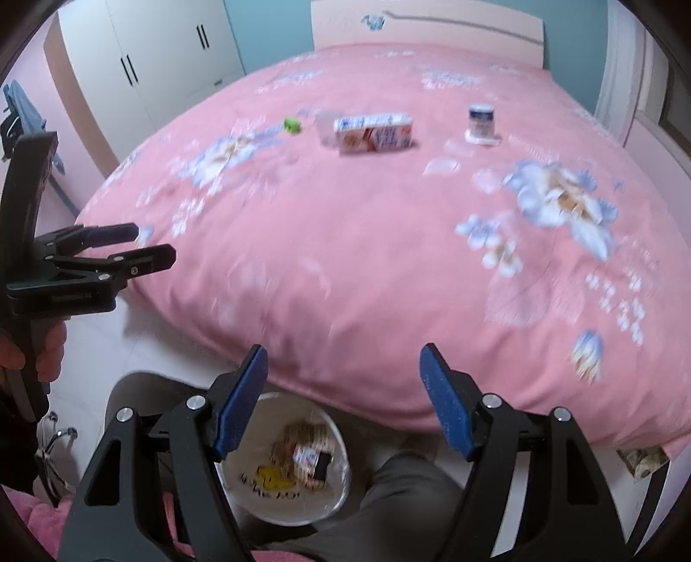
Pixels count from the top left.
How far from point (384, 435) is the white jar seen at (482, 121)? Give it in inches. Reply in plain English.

The distance separating the white jar seen at (482, 121) and point (384, 435) is roughly 29.0 in.

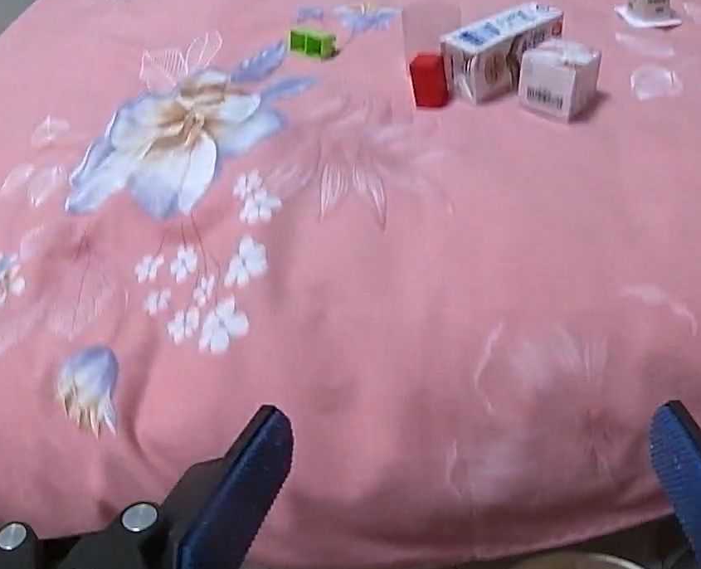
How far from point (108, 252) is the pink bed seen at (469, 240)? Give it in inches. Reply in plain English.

The distance separating the pink bed seen at (469, 240) and point (108, 252) is roughly 9.7 in.

